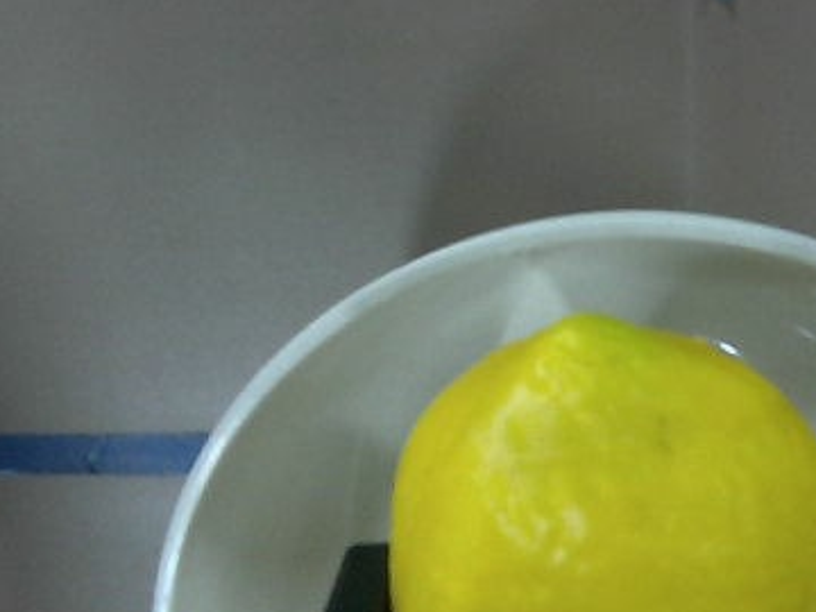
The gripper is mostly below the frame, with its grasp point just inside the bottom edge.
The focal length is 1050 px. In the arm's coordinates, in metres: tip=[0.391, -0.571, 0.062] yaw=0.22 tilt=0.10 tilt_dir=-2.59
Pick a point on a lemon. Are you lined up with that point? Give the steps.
Lemon: at (624, 545)
Spot straight below the gripper: (608, 590)
Offset right in the image ≈ 0.003 m
Offset up in the image ≈ 0.020 m
Image right, in the arm's axes = (cos(yaw), sin(yaw)) = (cos(0.22), sin(0.22)) = (0.976, 0.218)
Image up, in the arm's axes = (-sin(yaw), cos(yaw)) = (-0.218, 0.976)
Move = offset right × image right + offset up × image up = 0.003 × (0.976, 0.218) + 0.020 × (-0.218, 0.976) = (-0.001, 0.020) m
New position = tip + move = (0.391, -0.571) + (-0.001, 0.020) = (0.390, -0.551) m
Length of the move = √((-0.001)² + 0.020²) = 0.02002 m
Lined up (within 0.02 m)? 0.02002 ≥ 0.02, so no
